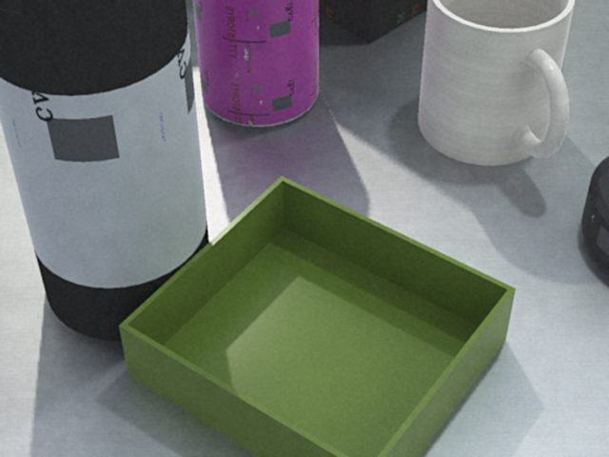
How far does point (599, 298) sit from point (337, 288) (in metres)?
0.136

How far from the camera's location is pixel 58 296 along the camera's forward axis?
1.765ft

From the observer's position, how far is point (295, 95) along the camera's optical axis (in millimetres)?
652

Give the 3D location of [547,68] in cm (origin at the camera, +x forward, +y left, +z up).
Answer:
(57.1, -12.8, 8.4)

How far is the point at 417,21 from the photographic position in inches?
29.31

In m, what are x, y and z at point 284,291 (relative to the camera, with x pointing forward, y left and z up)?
(0.565, 0.010, -0.033)

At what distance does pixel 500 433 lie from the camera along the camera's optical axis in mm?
505

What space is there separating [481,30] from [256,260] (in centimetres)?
17.1

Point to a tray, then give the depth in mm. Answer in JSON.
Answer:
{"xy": [318, 331], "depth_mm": 545}

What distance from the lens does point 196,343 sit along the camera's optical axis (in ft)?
1.774

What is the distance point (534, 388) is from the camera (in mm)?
523

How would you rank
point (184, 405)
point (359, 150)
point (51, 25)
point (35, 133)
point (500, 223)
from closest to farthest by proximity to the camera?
point (51, 25), point (35, 133), point (184, 405), point (500, 223), point (359, 150)

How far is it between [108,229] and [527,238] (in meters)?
0.236

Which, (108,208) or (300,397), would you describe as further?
(300,397)

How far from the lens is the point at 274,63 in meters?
0.628

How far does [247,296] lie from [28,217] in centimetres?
12.0

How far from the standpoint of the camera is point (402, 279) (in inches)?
22.12

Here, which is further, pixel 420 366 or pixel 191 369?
pixel 420 366
